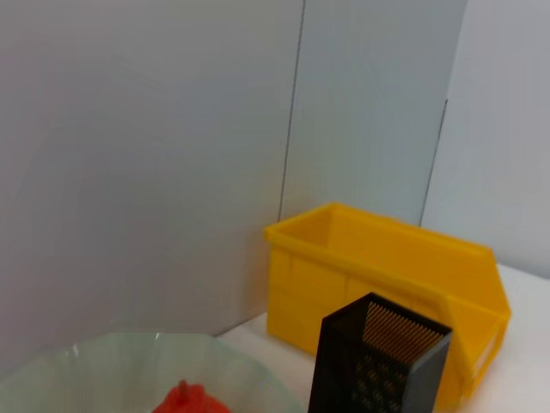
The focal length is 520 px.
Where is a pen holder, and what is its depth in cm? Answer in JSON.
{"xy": [379, 360], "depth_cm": 35.3}
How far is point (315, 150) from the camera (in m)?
0.583
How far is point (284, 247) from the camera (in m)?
0.504
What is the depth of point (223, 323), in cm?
54.8
